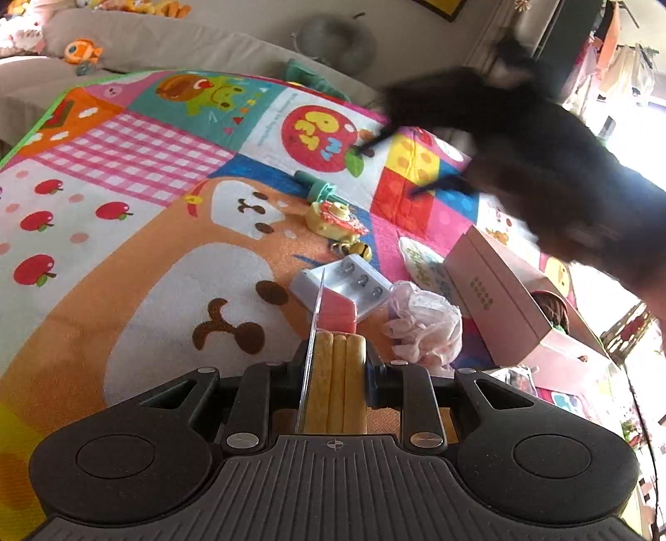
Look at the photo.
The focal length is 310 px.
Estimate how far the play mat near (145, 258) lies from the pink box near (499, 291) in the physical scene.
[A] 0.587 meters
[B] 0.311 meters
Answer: B
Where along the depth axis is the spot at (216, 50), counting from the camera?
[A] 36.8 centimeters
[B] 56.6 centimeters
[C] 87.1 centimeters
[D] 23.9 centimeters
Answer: C
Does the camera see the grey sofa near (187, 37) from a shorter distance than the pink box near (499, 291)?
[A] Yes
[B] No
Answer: B
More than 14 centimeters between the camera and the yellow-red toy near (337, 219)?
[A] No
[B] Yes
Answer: B
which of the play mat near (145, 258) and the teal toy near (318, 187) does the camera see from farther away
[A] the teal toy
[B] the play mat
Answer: A
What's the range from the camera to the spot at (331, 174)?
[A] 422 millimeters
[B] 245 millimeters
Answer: A
